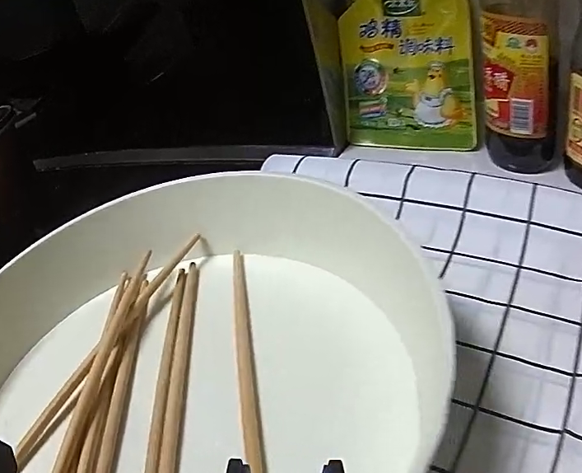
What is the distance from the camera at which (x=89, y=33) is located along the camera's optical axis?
532 mm

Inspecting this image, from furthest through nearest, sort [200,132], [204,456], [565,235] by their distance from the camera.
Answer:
1. [200,132]
2. [565,235]
3. [204,456]

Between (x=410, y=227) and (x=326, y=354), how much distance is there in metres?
0.144

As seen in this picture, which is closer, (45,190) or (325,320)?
(325,320)

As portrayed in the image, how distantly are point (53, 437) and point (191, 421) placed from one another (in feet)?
0.279

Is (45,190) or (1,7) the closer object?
(45,190)

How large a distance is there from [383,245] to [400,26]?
0.292 meters

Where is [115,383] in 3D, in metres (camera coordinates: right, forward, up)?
(-0.096, 0.256, -0.077)

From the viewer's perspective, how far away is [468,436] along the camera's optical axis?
8.60 inches

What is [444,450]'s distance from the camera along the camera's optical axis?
0.707 feet

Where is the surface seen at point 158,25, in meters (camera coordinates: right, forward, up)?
(-0.132, 0.484, 0.226)

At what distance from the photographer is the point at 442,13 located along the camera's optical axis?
41.6 centimetres

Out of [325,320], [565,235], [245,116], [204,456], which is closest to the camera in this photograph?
[204,456]

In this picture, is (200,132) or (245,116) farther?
(200,132)

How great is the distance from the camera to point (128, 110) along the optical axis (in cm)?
58.2

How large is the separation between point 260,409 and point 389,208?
0.198m

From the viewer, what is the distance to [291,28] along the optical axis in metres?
0.425

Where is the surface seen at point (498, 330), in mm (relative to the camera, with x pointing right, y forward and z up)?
(118, 268, -49)

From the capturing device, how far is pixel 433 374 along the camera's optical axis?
0.180 metres

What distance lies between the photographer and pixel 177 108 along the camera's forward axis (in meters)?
0.545

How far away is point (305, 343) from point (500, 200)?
183 millimetres

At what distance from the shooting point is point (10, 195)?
35.0cm

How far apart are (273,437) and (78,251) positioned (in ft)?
0.631
